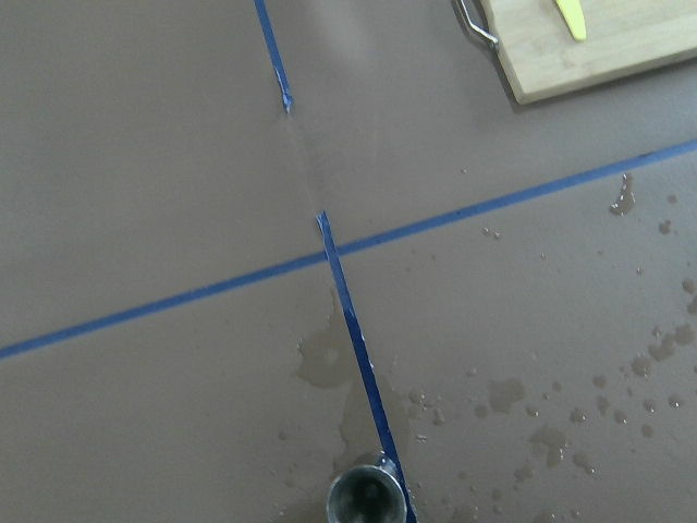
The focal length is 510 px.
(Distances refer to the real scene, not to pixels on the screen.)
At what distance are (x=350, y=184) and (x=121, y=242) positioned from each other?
0.785ft

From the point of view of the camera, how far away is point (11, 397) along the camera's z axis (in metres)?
0.48

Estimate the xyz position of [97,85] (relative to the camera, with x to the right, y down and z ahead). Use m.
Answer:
(-0.284, -0.202, 0.570)

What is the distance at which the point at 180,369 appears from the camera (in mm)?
472

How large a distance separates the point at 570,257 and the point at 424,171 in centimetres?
15.9

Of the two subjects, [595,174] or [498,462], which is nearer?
[498,462]

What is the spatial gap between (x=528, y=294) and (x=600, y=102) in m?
0.21

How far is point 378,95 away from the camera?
530 mm

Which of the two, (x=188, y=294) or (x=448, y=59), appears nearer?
(x=188, y=294)

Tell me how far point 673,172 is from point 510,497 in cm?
33.2

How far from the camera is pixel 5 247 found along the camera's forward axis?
0.53 m

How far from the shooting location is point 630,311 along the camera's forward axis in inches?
17.54

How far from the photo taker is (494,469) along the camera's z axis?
0.42 meters

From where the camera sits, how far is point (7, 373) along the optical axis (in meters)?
0.49

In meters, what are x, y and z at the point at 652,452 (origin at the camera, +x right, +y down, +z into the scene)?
(0.249, 0.154, 0.413)

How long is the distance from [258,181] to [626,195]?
0.36 meters

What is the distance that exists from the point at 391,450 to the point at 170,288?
0.26m

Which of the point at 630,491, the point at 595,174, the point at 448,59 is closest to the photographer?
the point at 630,491

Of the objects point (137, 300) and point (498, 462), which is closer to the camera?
point (498, 462)

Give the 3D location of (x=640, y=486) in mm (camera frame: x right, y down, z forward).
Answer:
(236, 180, 408)

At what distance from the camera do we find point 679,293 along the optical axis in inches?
17.53

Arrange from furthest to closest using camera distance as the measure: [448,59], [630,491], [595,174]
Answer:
1. [448,59]
2. [595,174]
3. [630,491]

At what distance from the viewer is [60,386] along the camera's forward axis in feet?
1.57
